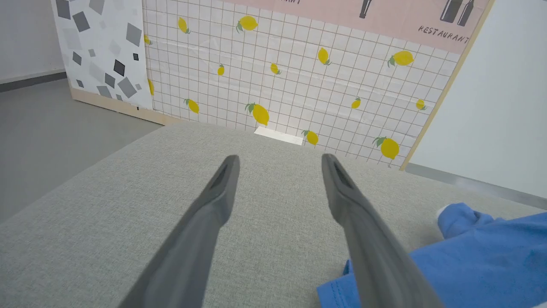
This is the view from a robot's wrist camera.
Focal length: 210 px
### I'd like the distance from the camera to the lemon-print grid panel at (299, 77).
It's about 854 mm away.

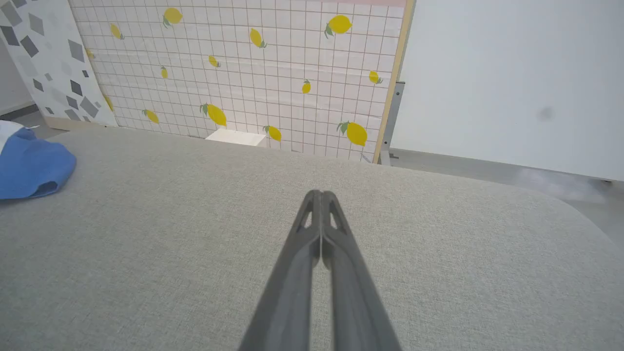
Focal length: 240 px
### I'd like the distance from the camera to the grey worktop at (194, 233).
It's about 282 mm away.

